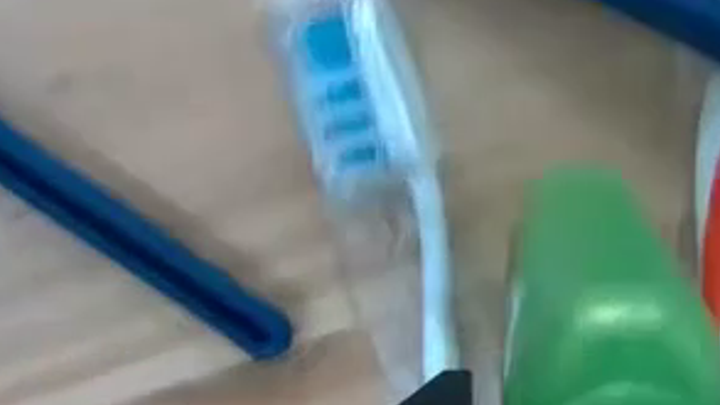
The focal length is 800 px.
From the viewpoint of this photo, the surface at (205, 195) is 16.8 cm away.
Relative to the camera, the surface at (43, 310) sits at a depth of 18.2 cm.
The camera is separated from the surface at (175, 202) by 17.0 cm.
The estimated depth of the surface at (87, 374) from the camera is 18.4 cm.
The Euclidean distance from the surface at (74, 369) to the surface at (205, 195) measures 5.1 cm.
